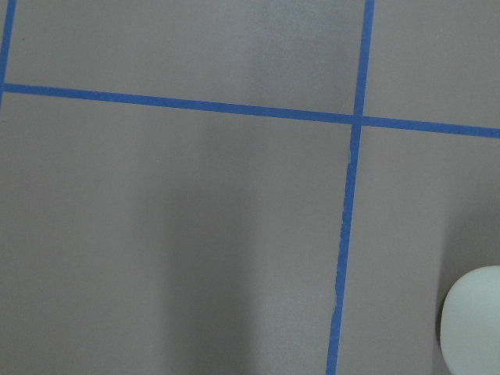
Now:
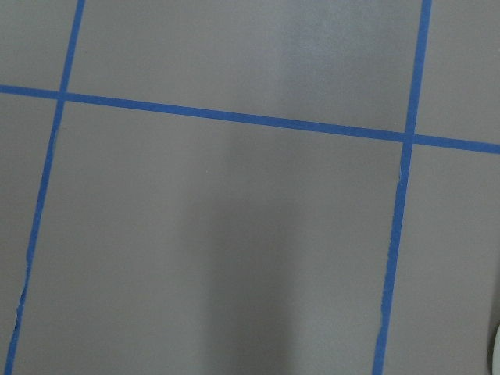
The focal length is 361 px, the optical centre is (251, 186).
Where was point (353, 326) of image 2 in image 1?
[309, 307]
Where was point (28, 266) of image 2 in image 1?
out of view
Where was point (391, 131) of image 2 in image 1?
[340, 114]
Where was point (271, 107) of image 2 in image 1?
[221, 93]
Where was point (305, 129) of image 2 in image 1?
[255, 114]
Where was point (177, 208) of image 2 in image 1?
[129, 199]
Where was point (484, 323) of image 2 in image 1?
[432, 296]
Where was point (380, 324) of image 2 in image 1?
[335, 303]
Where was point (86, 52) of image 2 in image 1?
[23, 39]
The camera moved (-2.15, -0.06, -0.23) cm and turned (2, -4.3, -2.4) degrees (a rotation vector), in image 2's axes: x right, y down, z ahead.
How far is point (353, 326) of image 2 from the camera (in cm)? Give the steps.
Same point in image 1: (309, 307)
Lens distortion: small
Without the rotation = (309, 307) rotated by (-2, 4.3, 2.4) degrees = (333, 326)
Disparity in x = 333 - 353 = -20 px
Pixels from centre = 333 - 251 = 82 px
Depth = (focal length * move right - pixels from centre * move ahead) / disparity = (361 * (-2.15) - 82 * (-0.23)) / (-20) = (-776.15 - (-18.86)) / (-20) = -757.29 / (-20) = 37.9 cm
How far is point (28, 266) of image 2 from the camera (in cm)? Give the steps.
Same point in image 1: out of view, so can't triangulate
Estimated depth ~ 42.5 cm
